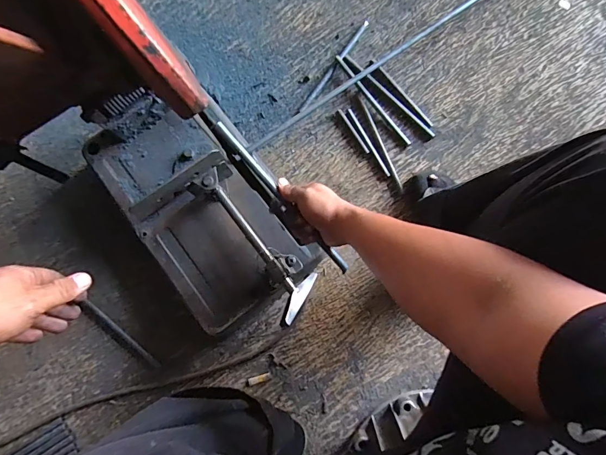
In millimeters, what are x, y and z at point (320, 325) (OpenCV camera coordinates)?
(36, 183, 694)

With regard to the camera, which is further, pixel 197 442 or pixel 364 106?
pixel 364 106

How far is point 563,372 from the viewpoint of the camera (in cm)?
19.3

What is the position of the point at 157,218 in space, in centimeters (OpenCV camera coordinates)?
(-25.2, -1.6, 67.0)

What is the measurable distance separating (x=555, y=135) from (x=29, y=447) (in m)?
1.133

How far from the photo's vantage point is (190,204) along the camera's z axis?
0.671 metres

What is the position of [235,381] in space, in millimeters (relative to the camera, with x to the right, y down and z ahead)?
(-120, 281, 692)

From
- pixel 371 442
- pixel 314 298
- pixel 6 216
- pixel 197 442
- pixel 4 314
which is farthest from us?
pixel 6 216

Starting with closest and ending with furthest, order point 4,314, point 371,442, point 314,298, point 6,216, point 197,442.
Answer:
1. point 4,314
2. point 197,442
3. point 371,442
4. point 314,298
5. point 6,216

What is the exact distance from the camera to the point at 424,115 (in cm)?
73.4

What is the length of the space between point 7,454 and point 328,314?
60.3 cm

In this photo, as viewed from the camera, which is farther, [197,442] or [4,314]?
[197,442]

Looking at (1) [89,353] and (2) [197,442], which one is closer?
(2) [197,442]

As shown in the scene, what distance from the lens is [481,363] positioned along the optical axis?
0.905 feet

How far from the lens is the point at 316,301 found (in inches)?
27.62

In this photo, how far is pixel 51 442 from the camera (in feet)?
2.246

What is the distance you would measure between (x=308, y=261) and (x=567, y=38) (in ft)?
2.401

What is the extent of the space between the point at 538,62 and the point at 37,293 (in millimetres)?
919

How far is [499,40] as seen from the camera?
750 millimetres

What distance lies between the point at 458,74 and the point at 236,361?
0.727 meters

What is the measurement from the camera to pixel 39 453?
67.9cm

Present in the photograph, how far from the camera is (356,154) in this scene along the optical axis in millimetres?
737

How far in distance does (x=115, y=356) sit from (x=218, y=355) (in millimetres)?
189
